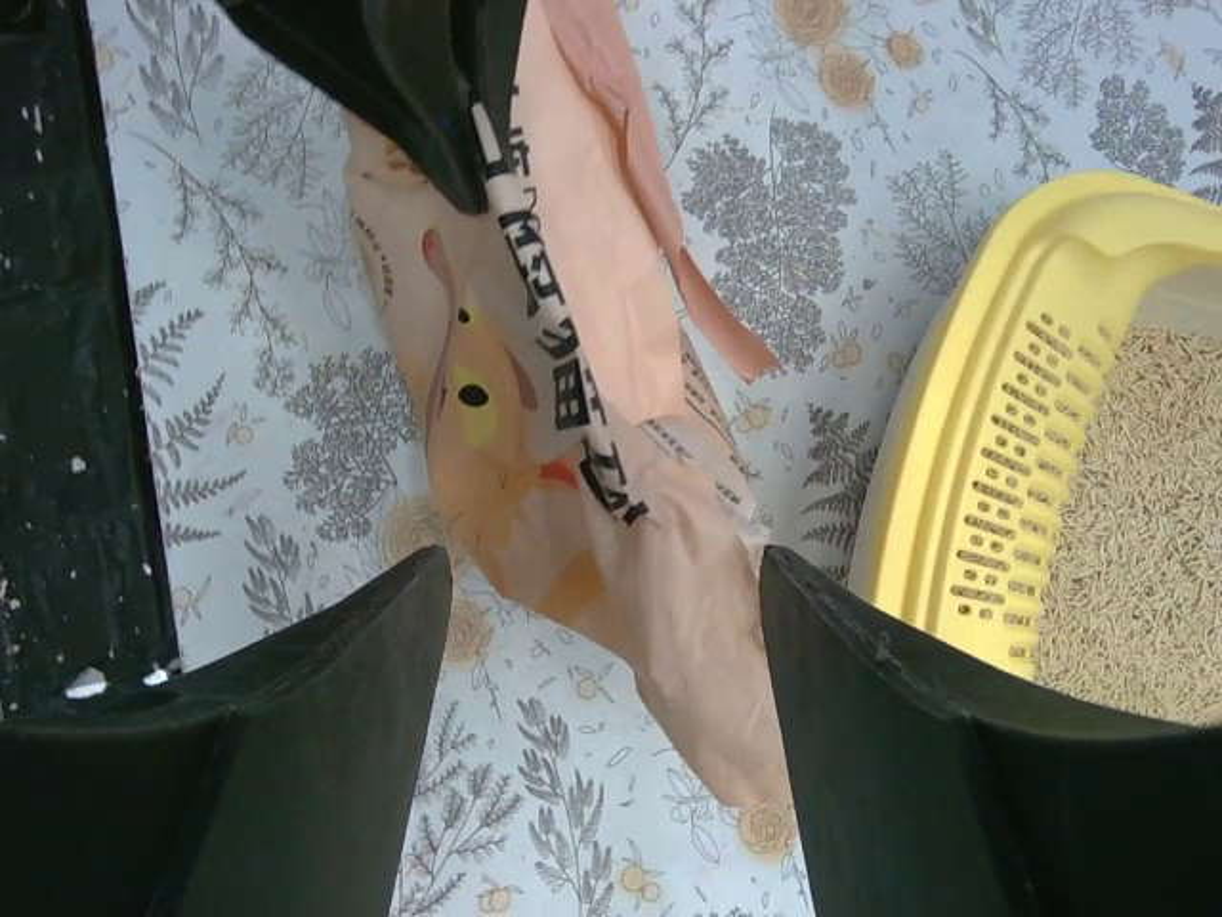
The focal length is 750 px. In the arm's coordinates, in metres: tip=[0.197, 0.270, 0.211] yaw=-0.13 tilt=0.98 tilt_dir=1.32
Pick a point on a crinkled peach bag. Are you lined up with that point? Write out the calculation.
Crinkled peach bag: pixel (587, 476)
Where the gripper would land if it went straight down: (560, 555)
Gap right in the image ≈ 0.003 m
Gap up in the image ≈ 0.022 m
Image right, in the arm's axes = (cos(yaw), sin(yaw)) = (cos(-0.13), sin(-0.13)) = (0.992, -0.130)
Image up, in the arm's axes = (-sin(yaw), cos(yaw)) = (0.130, 0.992)
Move = gap right × image right + gap up × image up = 0.003 × (0.992, -0.130) + 0.022 × (0.130, 0.992) = (0.006, 0.021) m
Target = tip + move = (0.197, 0.270) + (0.006, 0.021) = (0.203, 0.291) m
Length of the move = √(0.006² + 0.021²) = 0.022 m
Lined up (within 0.02 m)? 0.022 ≥ 0.02, so no
